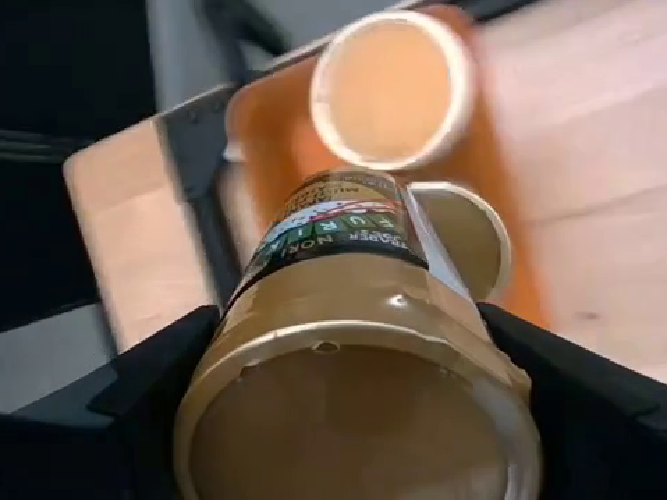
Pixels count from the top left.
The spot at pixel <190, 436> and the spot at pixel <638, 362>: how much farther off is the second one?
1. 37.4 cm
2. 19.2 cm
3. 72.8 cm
2

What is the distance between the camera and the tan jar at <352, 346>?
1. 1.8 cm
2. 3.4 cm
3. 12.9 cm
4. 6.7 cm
4

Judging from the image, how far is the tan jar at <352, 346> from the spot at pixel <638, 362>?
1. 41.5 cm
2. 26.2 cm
2

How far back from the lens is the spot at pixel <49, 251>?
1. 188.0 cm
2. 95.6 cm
2

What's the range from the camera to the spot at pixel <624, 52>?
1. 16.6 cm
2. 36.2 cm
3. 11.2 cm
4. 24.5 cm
4

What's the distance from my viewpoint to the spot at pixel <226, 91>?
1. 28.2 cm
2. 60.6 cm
1

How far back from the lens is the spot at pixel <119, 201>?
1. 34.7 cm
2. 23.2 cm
1

